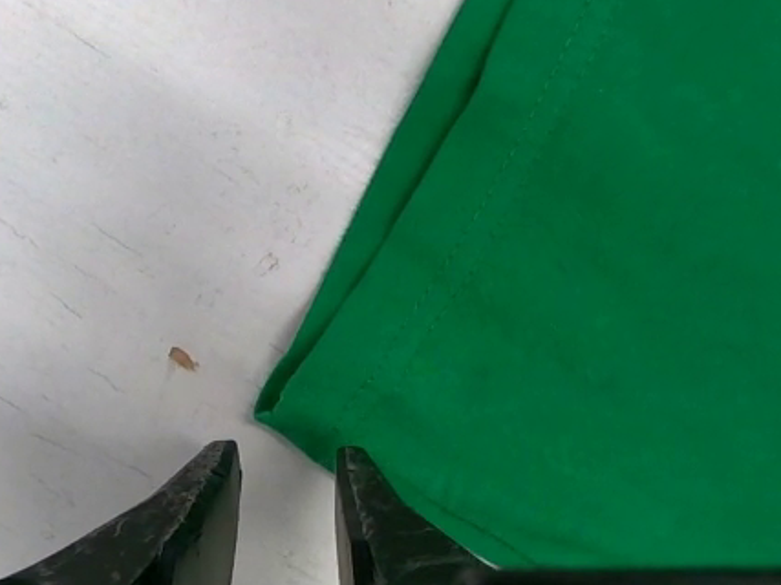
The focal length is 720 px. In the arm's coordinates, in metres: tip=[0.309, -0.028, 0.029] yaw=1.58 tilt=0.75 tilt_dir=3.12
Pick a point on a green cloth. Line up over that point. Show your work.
Green cloth: pixel (606, 324)
Where the gripper would land: (285, 444)
Offset right in the picture ~ 0.071 m
Offset up in the picture ~ 0.028 m
Picture right, in the arm's axes = (cos(yaw), sin(yaw)) = (cos(1.58), sin(1.58)) = (-0.009, 1.000)
Picture up, in the arm's axes = (-sin(yaw), cos(yaw)) = (-1.000, -0.009)
Move = offset right * picture right + offset up * picture up = 0.071 * (-0.009, 1.000) + 0.028 * (-1.000, -0.009) = (-0.029, 0.071) m
New position = tip + move = (0.309, -0.028) + (-0.029, 0.071) = (0.280, 0.043) m
Distance to move = sqrt((-0.029)**2 + 0.071**2) = 0.077 m
Lined up before moving (within 0.02 m)? 0.077 >= 0.02, so no
